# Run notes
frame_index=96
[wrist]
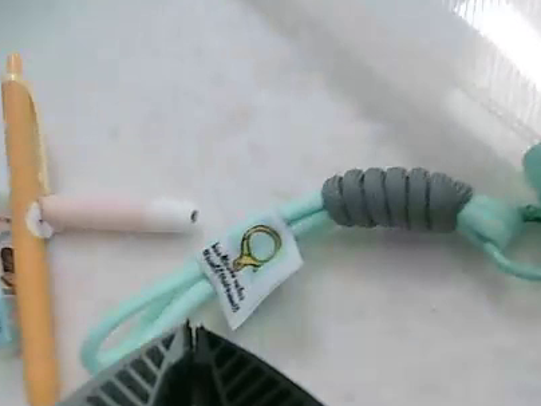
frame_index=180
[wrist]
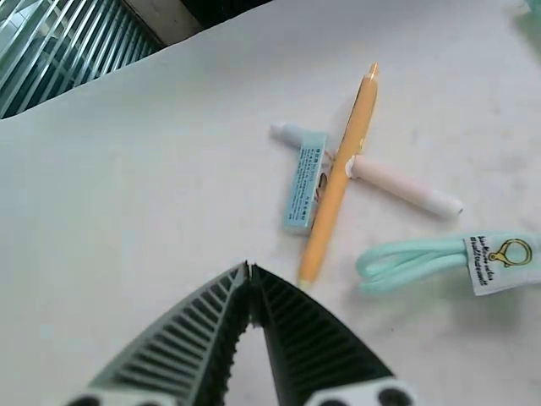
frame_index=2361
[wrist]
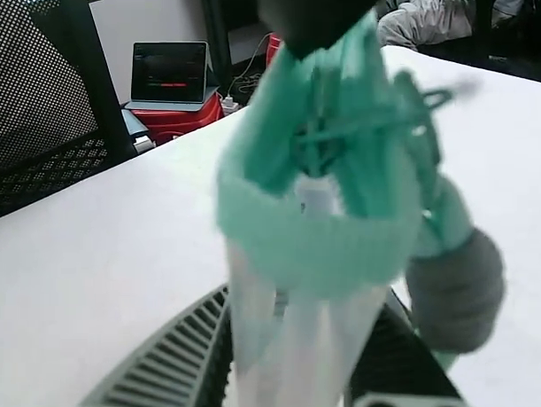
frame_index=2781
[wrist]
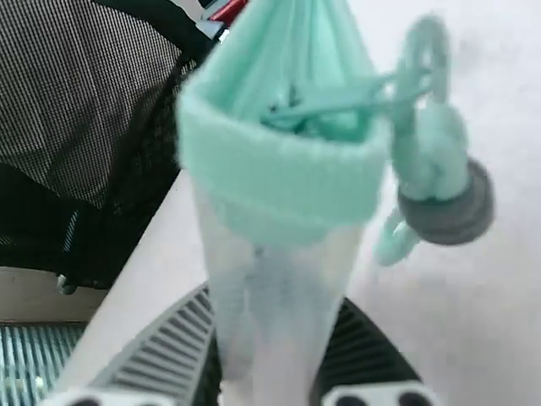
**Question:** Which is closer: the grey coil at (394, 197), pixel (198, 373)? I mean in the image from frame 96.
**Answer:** Pixel (198, 373).

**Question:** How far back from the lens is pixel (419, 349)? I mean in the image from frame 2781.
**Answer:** Somewhere near 180 mm.

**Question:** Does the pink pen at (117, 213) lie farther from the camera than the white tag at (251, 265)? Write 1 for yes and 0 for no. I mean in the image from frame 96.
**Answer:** 1

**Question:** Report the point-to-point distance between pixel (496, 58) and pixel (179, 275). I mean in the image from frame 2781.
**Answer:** ~246 mm

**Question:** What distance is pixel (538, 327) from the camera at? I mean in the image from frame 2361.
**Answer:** The depth is 248 mm.

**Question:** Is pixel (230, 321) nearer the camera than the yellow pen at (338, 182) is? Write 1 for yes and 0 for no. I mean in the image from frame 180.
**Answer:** 1

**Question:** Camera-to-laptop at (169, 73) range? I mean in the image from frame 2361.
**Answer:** 1074 mm from the camera.

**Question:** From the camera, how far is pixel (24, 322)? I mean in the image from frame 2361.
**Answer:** Pixel (24, 322) sits about 283 mm away.

